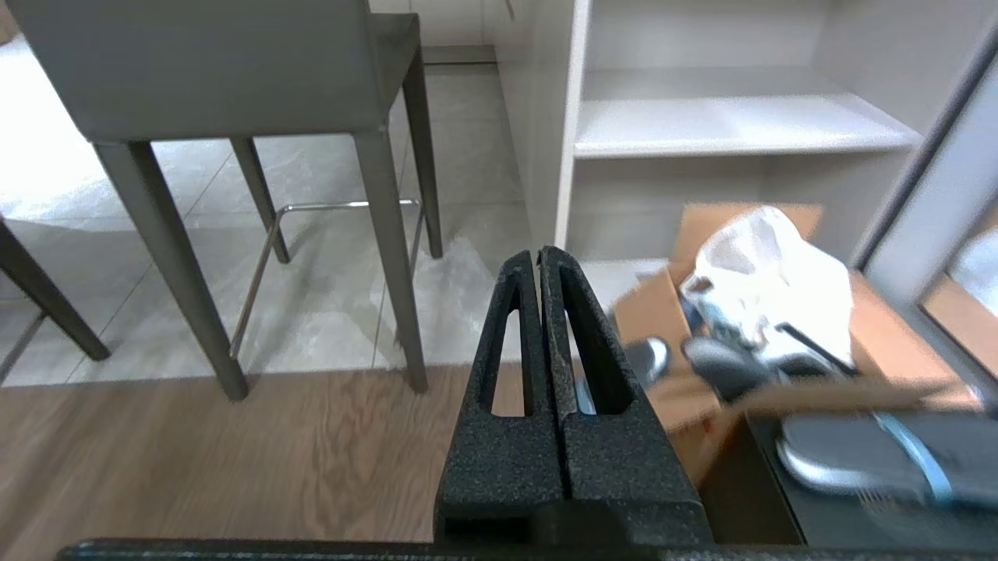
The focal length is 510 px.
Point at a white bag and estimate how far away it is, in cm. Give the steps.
Pixel: (764, 283)
Edges: (710, 238), (852, 360)
Size in pixels = √((852 - 710)² + (360 - 238)²) = 187 px
Physical size ≈ 27.6 cm
Depth = focal length · physical size / size in pixels = 510 · 27.6 / 187 = 75.3 cm
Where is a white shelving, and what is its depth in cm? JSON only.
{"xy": [753, 110], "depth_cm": 82.8}
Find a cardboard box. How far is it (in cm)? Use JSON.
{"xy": [698, 419], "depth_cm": 73.5}
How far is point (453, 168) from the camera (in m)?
1.595
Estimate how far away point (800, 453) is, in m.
0.560
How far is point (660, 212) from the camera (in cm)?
119.1
